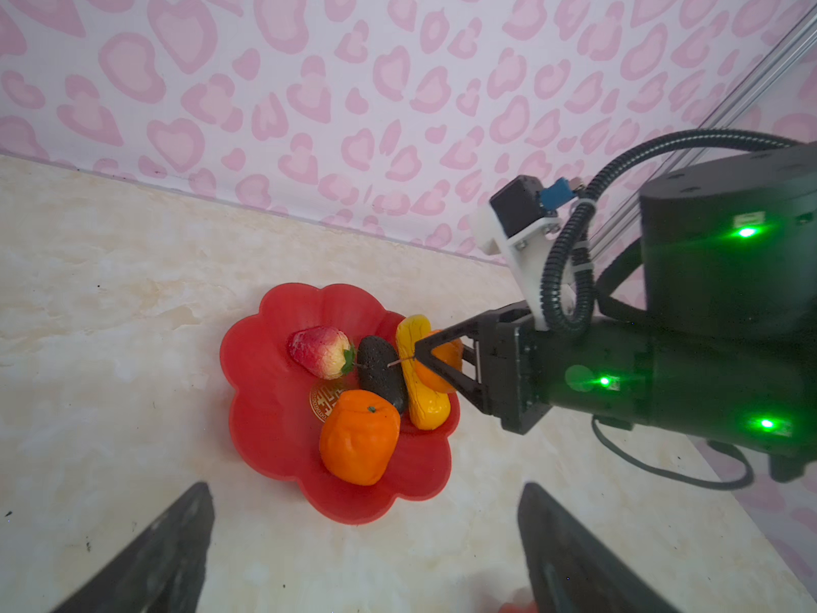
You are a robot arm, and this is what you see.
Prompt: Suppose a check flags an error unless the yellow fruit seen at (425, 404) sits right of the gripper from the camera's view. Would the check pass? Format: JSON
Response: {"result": "yes"}

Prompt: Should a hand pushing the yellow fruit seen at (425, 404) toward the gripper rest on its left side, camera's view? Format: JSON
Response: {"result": "no"}

